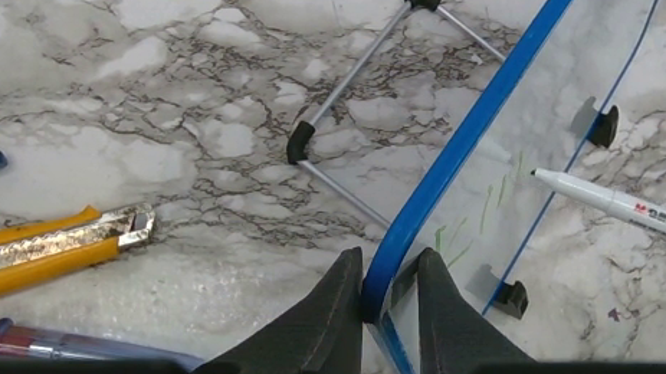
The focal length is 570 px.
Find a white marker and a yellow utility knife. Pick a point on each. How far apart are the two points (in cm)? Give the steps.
White marker: pixel (616, 203), depth ≈ 20.2 cm
Yellow utility knife: pixel (5, 261), depth ≈ 27.0 cm
Gap in the image plane ≈ 27.3 cm
Depth gap = 27.0 − 20.2 = 6.8 cm
Total distance = √(gap in the image plane² + depth gap²) = √(27.3² + 6.8²) = 28.1 cm
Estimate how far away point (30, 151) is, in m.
0.295
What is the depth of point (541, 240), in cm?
36.9
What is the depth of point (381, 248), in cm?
12.6
